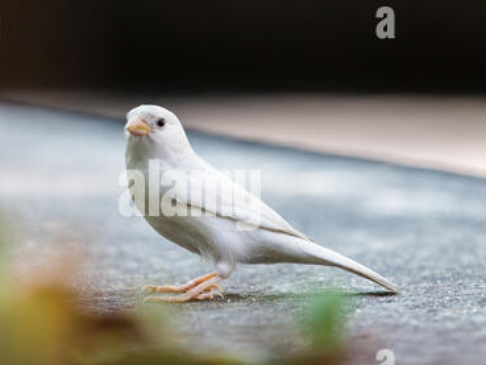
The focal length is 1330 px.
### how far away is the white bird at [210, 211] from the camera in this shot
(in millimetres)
Approx. 519 millimetres.

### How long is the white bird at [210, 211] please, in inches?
Approx. 4.8 inches.

